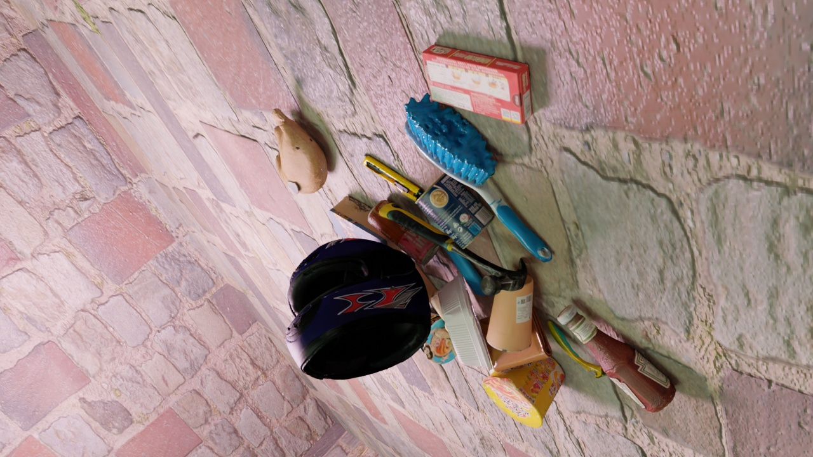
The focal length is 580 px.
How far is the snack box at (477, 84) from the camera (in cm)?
75.2
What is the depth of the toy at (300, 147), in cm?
120.5
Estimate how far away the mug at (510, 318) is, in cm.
99.8
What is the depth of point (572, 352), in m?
1.02
